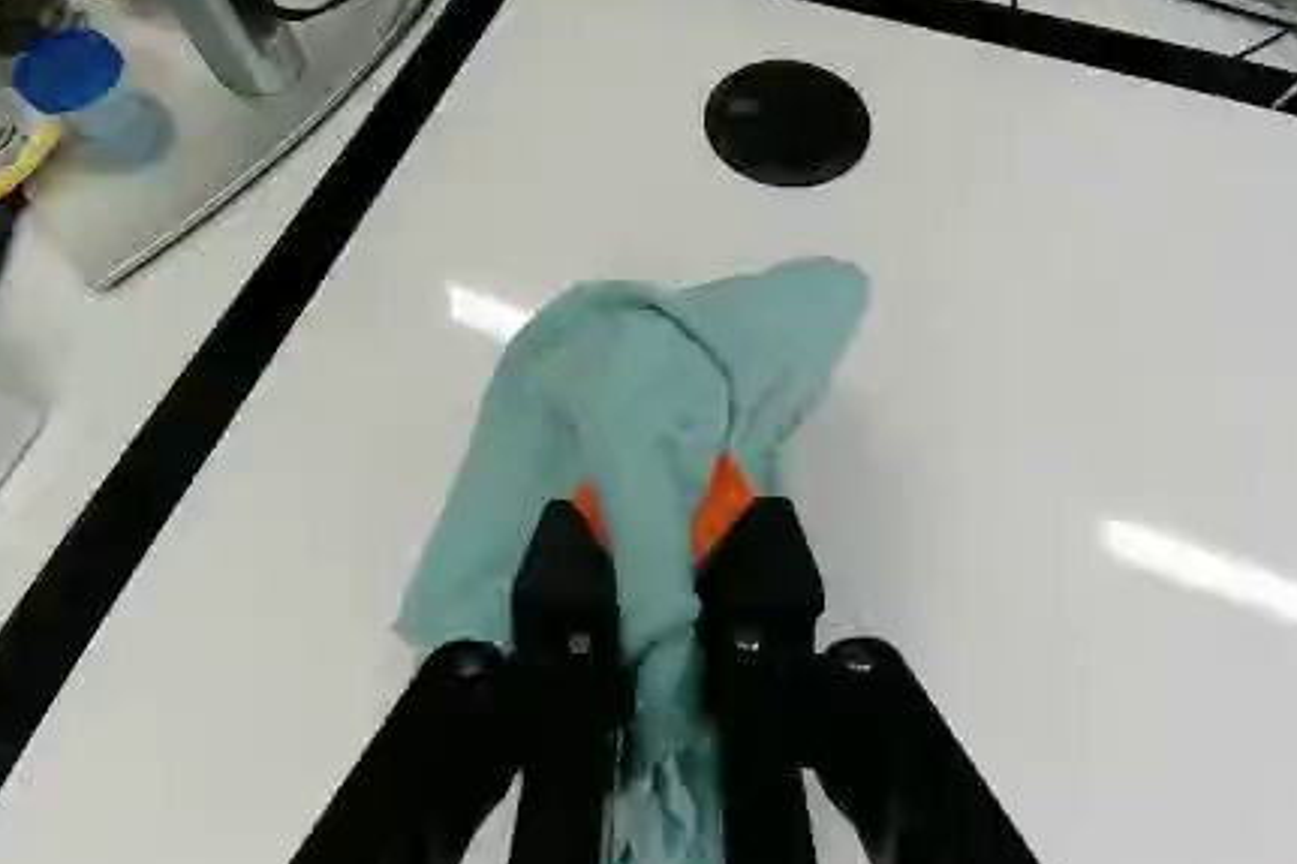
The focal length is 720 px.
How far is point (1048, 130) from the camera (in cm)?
38.5
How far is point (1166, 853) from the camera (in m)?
0.24
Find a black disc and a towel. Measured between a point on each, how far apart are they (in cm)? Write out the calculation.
Black disc: pixel (789, 124), depth ≈ 38.7 cm
Towel: pixel (633, 389), depth ≈ 14.7 cm
Difference in the image plane ≈ 15.2 cm
Depth difference = 38.7 − 14.7 = 24.0 cm
Distance = √(difference in the image plane² + depth difference²) = √(15.2² + 24.0²) = 28.4 cm
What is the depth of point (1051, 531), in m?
0.29
